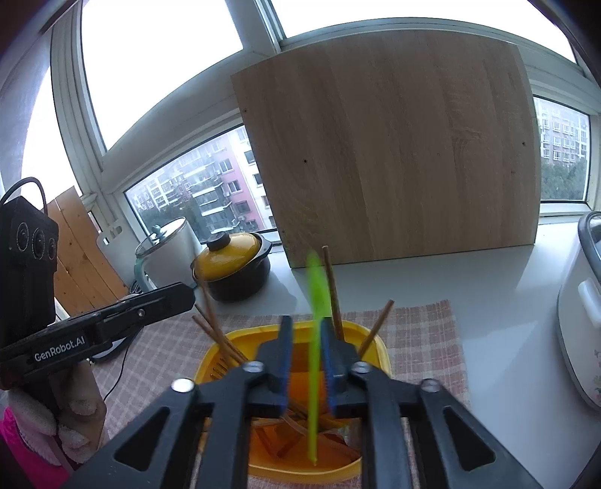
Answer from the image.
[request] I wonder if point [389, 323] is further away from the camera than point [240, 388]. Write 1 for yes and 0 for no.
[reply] 1
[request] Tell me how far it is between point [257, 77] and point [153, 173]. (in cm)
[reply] 48.3 cm
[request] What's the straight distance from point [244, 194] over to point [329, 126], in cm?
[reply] 32.2 cm
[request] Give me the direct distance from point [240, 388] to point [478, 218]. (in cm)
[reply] 44.7 cm
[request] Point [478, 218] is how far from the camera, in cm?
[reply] 32.7 cm
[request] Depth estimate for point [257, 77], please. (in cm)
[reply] 29.9 cm
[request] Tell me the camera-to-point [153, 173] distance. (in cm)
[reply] 57.8 cm
